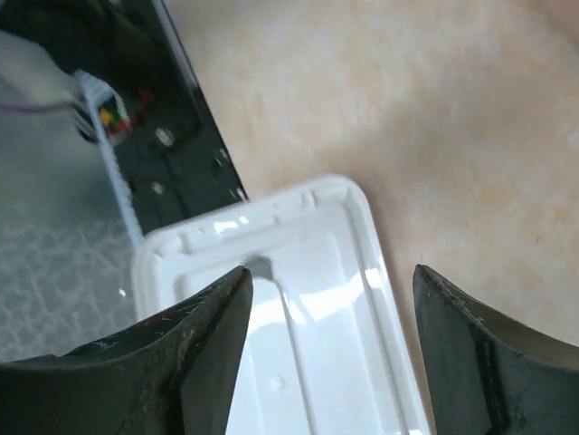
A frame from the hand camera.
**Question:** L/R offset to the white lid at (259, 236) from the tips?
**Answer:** Looks like 6.8 centimetres to the left.

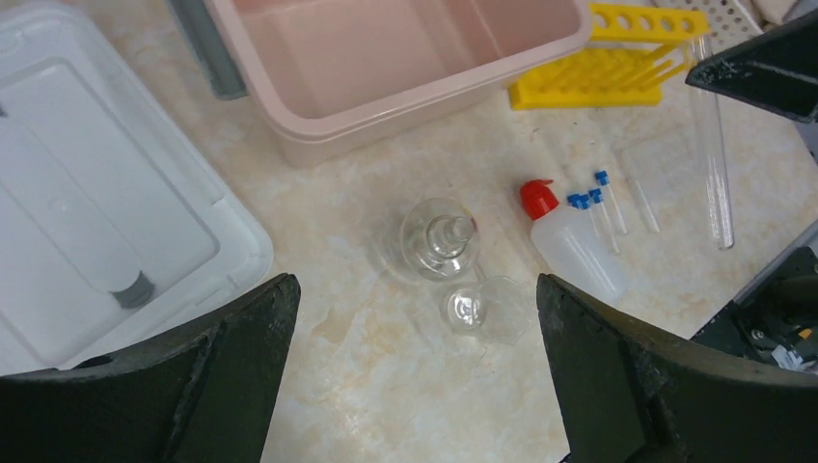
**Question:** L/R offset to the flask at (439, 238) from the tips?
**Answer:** Looks like 2.0 centimetres to the right.

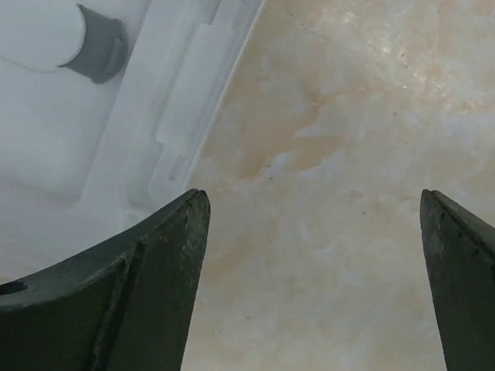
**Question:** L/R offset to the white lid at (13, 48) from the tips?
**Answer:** Looks like 12.5 centimetres to the left.

